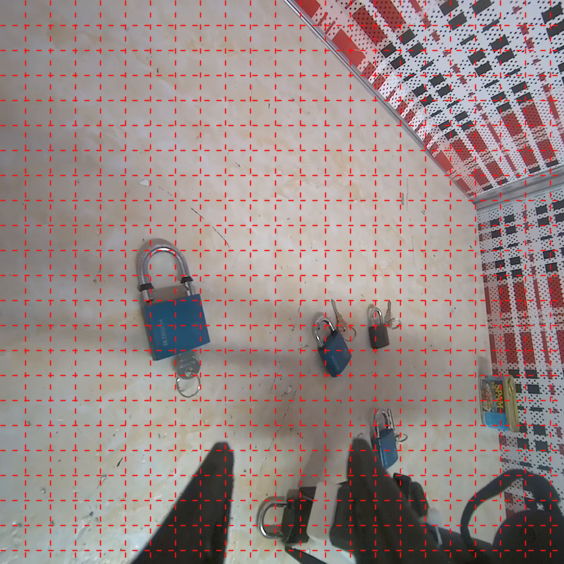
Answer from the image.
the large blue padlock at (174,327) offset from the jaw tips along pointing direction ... 13.9 cm
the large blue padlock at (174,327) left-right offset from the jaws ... left by 8.5 cm
